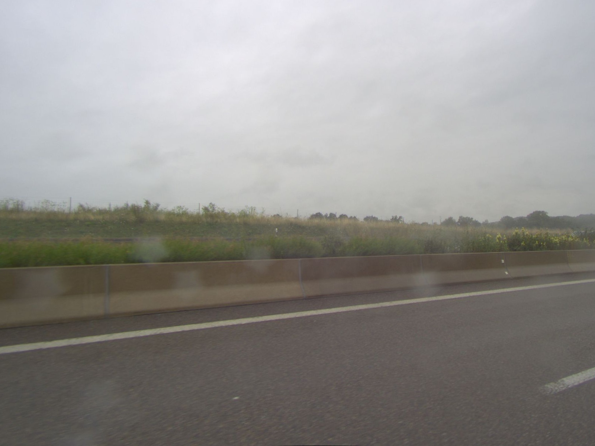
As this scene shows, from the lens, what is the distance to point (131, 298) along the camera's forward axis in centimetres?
632

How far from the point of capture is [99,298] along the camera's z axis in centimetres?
612

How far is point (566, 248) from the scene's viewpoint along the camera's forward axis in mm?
12619

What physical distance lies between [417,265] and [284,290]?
3775 mm

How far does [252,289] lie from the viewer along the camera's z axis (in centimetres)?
722

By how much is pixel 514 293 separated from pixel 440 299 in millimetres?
2105

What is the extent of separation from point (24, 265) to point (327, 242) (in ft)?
19.2

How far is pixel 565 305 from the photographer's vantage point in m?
7.11

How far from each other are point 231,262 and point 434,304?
412cm

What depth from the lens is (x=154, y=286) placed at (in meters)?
6.47

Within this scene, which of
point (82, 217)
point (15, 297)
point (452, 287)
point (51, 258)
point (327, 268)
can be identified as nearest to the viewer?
point (15, 297)

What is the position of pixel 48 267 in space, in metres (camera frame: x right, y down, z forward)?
(-4.06, 0.69, 6.30)

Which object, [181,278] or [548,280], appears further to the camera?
[548,280]

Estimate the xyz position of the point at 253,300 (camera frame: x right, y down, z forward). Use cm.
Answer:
(-83, 143, 713)

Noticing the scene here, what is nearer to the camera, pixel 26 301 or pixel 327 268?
pixel 26 301

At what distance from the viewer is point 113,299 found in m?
6.20

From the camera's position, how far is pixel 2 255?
19.9 feet

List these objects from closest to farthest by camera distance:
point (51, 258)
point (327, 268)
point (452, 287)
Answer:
1. point (51, 258)
2. point (327, 268)
3. point (452, 287)

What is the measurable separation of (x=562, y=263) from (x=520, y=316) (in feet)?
27.0

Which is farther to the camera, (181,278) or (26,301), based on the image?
(181,278)

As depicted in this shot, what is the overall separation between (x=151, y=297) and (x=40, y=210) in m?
25.7

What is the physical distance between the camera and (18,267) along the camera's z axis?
6.15 m

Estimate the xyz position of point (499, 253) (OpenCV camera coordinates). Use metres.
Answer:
(6.21, 0.89, 10.86)
